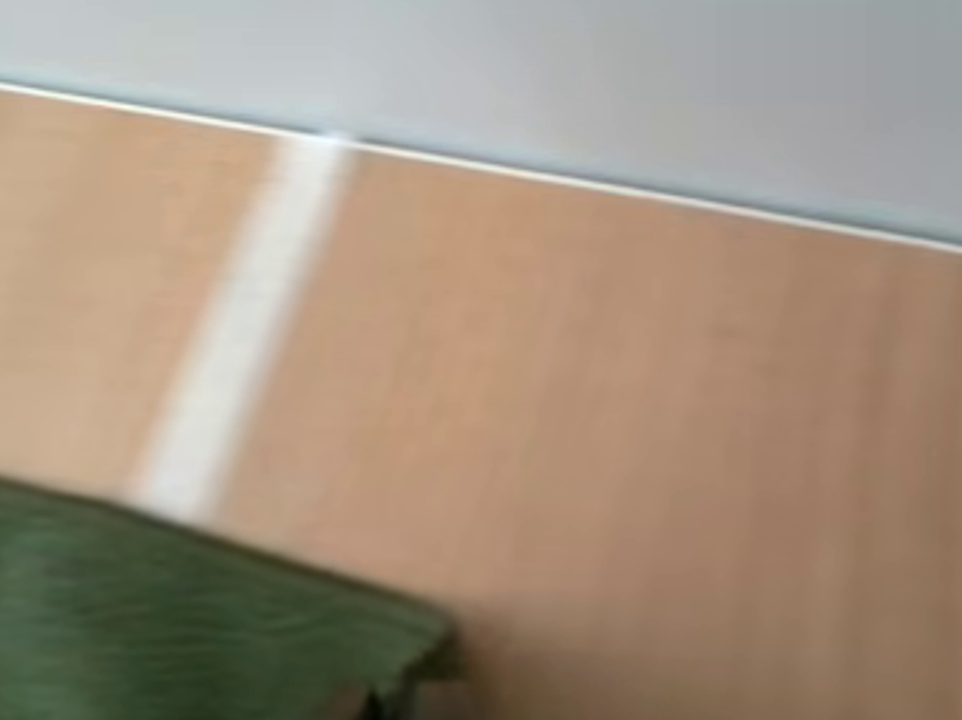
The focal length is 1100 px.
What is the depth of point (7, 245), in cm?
18.4
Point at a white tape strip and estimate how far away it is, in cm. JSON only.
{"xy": [245, 324], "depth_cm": 17.0}
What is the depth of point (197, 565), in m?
0.157
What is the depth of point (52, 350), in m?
0.175
